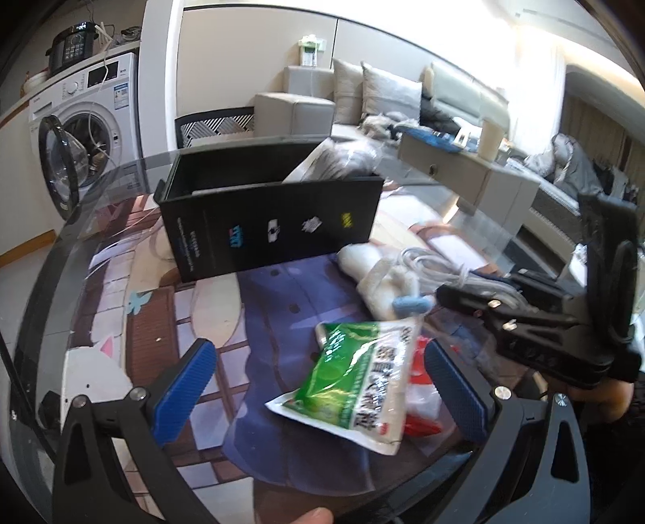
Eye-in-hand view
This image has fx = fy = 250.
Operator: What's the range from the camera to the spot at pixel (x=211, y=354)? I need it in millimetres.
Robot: 101 millimetres
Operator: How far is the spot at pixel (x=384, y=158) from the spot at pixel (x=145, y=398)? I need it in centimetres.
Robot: 59.8 centimetres
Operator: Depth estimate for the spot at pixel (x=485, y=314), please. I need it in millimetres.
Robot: 139 millimetres
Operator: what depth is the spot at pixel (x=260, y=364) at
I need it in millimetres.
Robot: 142 millimetres
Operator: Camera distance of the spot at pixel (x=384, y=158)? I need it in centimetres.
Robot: 53.0 centimetres
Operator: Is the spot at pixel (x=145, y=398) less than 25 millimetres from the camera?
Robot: No
